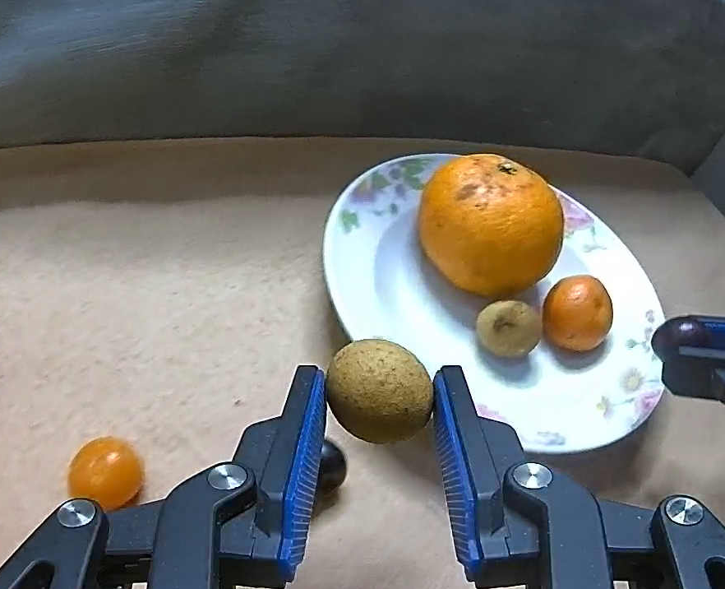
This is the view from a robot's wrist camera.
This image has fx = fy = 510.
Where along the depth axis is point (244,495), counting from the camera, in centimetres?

8.0

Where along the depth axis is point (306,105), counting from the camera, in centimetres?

24.7

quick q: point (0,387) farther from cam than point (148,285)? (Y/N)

N

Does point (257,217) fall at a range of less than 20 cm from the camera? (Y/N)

N

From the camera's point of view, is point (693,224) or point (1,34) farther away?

point (693,224)

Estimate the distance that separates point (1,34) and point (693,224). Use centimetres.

48.8

